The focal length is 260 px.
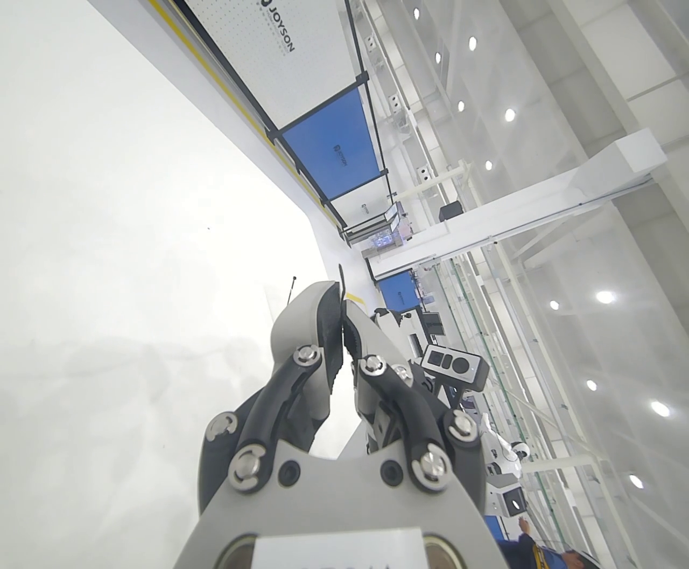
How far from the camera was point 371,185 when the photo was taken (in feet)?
10.670

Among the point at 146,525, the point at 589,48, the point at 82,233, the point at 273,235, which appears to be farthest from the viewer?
the point at 589,48

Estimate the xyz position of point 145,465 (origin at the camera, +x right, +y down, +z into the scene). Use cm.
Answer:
(-13.9, 11.5, 16.7)

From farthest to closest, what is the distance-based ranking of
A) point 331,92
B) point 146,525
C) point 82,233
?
point 331,92 → point 82,233 → point 146,525

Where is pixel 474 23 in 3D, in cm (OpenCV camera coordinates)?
(206.1, -433.4, 364.5)

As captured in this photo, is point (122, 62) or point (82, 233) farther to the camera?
point (122, 62)

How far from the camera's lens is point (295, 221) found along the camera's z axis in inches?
23.96

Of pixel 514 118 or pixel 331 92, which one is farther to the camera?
pixel 514 118

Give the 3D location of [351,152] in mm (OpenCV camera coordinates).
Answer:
(111, -1654, 2688)

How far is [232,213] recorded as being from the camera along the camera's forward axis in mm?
367

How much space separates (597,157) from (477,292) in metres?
3.075

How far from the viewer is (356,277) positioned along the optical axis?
368.2 cm

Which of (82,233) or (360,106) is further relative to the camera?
(360,106)

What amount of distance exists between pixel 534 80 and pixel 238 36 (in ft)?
12.325

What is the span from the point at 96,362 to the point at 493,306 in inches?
236.93

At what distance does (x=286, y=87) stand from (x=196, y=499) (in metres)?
2.596

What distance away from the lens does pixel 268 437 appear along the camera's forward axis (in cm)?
7.0

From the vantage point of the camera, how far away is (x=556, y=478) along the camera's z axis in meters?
4.218

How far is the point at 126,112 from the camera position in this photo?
0.242m

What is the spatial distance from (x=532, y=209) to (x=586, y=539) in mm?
5545

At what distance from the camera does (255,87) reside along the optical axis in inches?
74.53

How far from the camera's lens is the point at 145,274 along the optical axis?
21.3 centimetres

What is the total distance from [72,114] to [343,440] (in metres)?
0.544
